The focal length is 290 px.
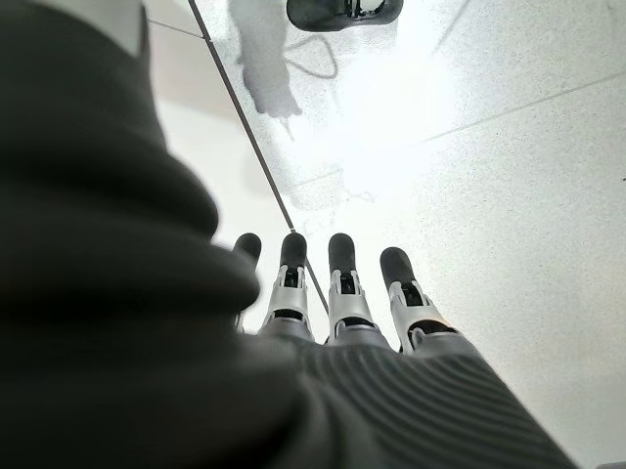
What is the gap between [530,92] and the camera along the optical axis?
0.468 m

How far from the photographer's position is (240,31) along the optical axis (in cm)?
50.6

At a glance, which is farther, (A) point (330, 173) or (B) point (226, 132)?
(A) point (330, 173)

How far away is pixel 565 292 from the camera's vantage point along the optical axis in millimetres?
603

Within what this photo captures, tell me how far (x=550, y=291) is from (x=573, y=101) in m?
0.379

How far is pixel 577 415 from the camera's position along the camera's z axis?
0.740 meters

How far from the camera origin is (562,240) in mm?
560

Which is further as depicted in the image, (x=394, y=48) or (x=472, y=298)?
(x=472, y=298)

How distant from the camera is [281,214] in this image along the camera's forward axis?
2.024 feet

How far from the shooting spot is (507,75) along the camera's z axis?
18.33 inches

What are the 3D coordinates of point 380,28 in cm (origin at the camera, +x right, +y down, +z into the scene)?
(15.1, -33.9, 47.0)

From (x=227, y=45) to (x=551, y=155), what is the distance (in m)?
0.602

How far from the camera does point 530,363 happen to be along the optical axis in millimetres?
697

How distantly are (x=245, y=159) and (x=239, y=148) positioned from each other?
2.6cm

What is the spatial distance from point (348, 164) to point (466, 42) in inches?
10.20

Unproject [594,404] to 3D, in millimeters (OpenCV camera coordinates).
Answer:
(784, 427, 713)

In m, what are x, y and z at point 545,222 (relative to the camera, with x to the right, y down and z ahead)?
(0.491, -0.029, 0.552)

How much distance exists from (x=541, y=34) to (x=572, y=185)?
0.263 meters

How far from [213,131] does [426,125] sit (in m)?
0.372

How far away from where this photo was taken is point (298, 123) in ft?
1.818
